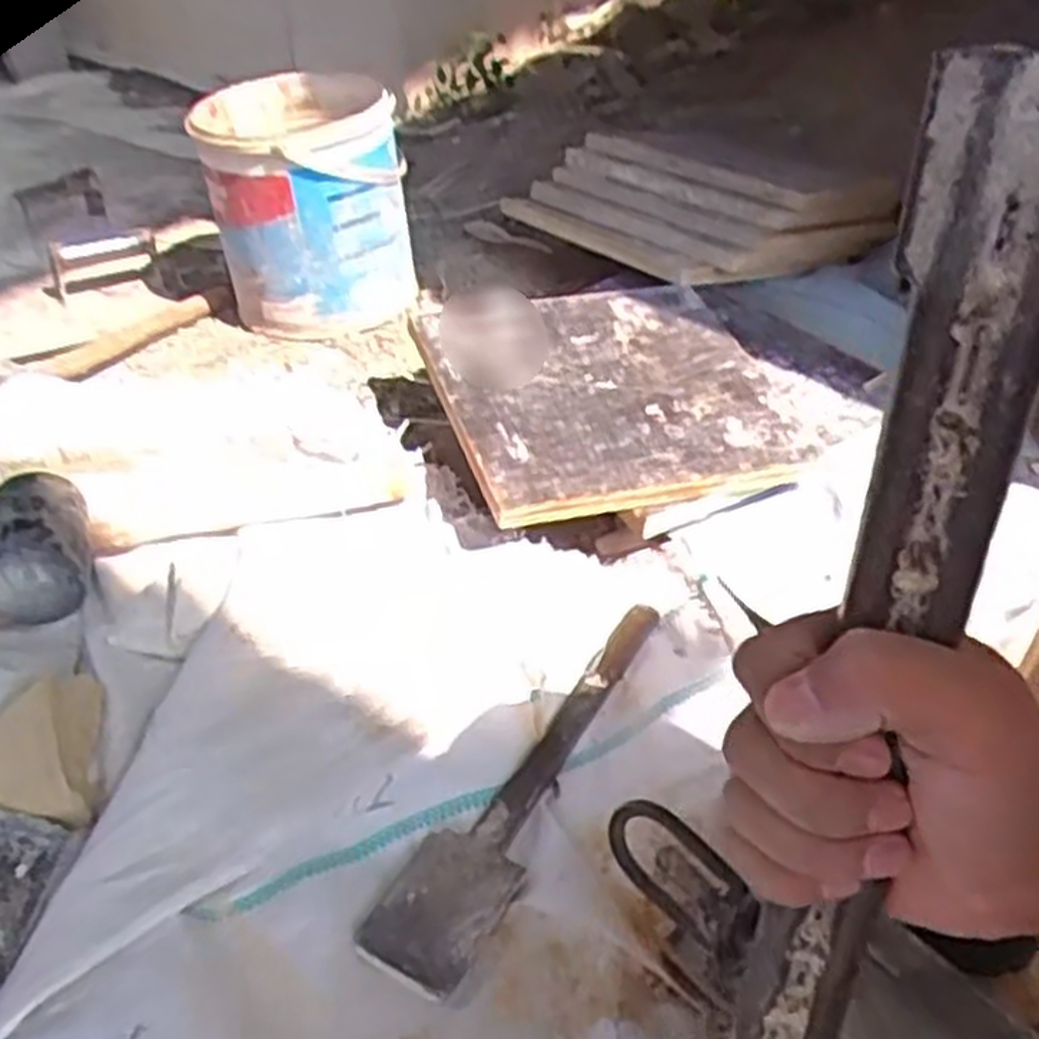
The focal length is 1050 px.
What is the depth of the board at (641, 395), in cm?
79.9
